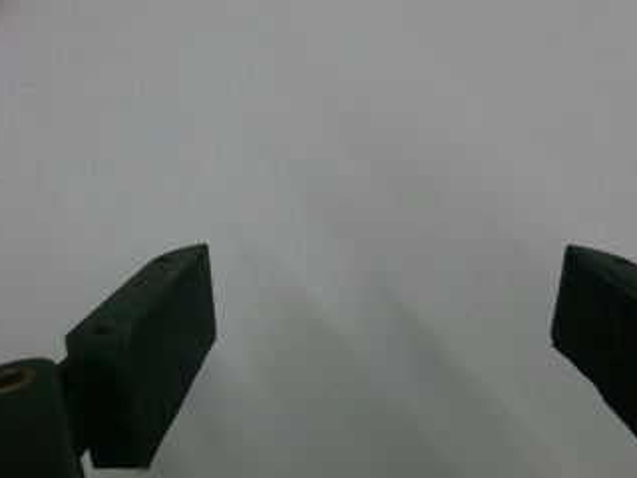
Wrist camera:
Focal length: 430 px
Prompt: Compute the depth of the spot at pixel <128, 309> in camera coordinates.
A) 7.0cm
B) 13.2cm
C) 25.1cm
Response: A

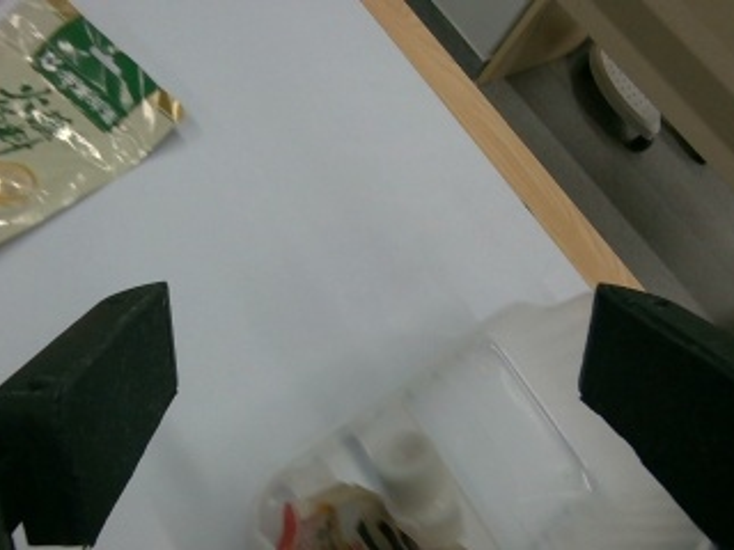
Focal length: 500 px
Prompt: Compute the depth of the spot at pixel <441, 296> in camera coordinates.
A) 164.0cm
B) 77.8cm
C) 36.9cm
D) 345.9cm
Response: C

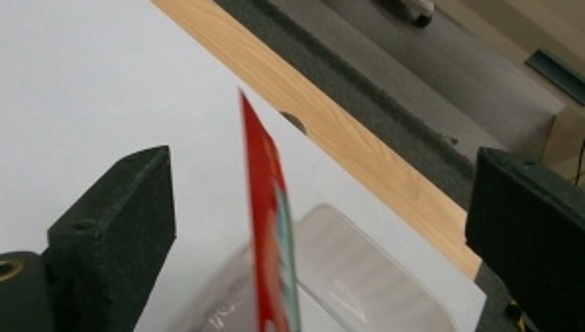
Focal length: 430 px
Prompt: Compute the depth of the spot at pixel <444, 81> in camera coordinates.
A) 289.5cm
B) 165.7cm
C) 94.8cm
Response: B

